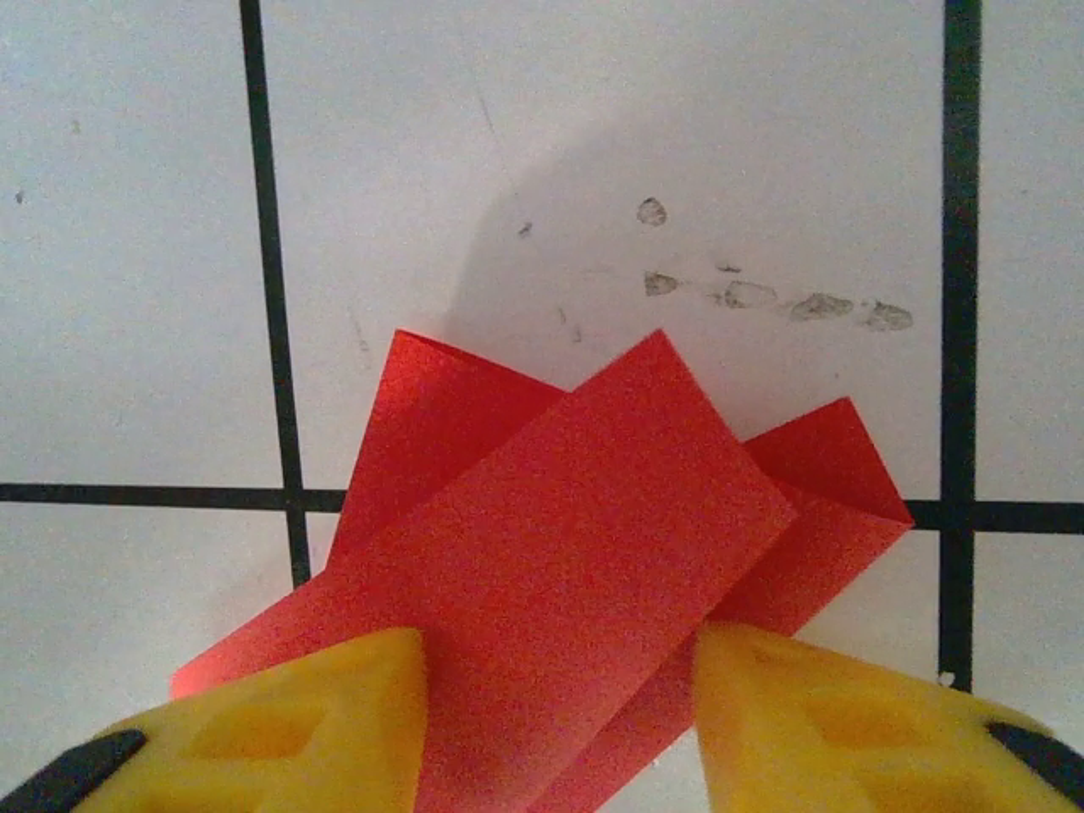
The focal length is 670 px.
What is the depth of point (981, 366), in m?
0.082
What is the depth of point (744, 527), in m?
0.074
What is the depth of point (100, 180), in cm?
11.9
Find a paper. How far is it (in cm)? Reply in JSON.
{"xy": [563, 566], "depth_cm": 8.3}
